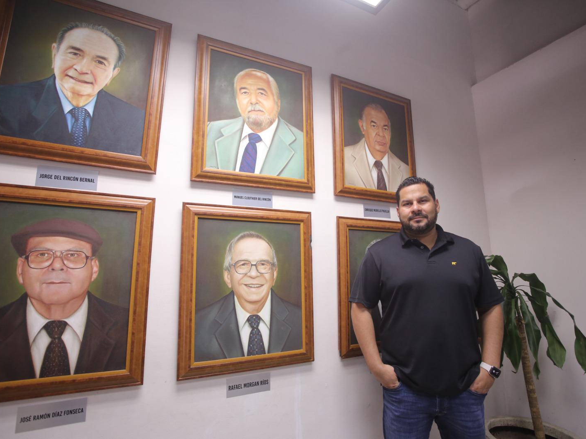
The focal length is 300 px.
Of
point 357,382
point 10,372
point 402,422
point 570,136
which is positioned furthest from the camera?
point 570,136

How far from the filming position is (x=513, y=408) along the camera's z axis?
7.05 feet

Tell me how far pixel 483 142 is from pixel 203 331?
2.66 meters

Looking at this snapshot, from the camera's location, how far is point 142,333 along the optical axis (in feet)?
4.18

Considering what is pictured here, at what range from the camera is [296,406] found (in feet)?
4.93

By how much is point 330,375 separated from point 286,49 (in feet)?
6.37

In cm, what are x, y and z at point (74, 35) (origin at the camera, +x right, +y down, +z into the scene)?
(-98, -83, 135)

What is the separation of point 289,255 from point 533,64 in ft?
8.11

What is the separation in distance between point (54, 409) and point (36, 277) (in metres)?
0.50

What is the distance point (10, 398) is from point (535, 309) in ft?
8.41

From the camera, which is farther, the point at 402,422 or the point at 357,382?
the point at 357,382

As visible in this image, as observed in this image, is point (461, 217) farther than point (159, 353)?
Yes

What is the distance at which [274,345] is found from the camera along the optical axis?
1.49 m

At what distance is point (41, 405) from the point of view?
1116mm

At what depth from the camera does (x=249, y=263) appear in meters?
1.51

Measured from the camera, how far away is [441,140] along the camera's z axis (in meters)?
2.34

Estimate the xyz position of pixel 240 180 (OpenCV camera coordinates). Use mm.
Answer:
(-273, -201, 1544)

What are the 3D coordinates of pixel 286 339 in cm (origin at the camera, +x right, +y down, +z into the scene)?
(-3, 62, 152)

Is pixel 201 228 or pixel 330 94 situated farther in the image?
pixel 330 94

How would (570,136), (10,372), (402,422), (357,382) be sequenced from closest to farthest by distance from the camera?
(10,372), (402,422), (357,382), (570,136)

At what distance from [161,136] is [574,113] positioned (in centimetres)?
267

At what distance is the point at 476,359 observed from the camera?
55.0 inches

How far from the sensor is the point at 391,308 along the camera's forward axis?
1.44m
